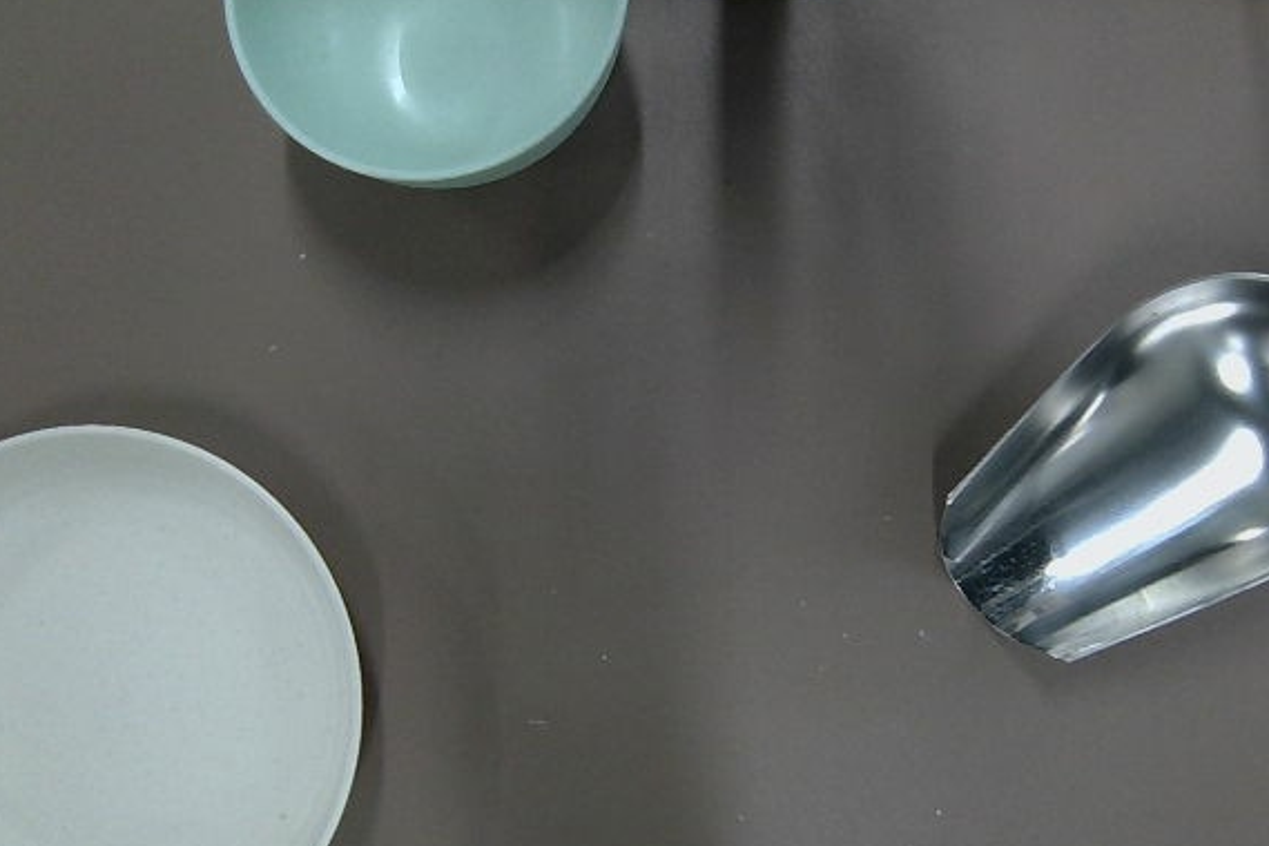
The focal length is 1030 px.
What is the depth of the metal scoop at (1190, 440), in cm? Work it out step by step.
True size ≈ 10.1 cm
Endpoints: (1135, 309), (1253, 588)
Size in pixels = √((1253 - 1135)² + (588 - 309)²) = 303 px
Depth = focal length × true size / size in pixels = 1030 × 10.1 / 303 = 34.3 cm
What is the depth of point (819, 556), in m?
0.372
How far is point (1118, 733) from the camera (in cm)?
36.3
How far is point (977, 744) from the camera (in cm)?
36.5
